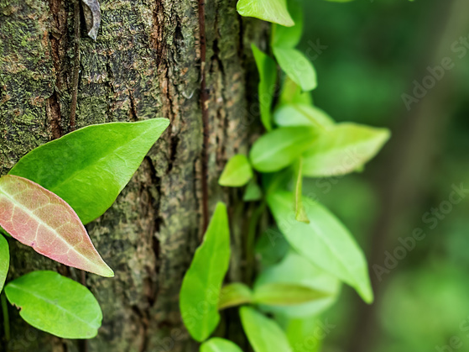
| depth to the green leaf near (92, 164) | 226 mm. |
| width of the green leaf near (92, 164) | 23 mm. |
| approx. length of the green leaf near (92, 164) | 46 mm. |
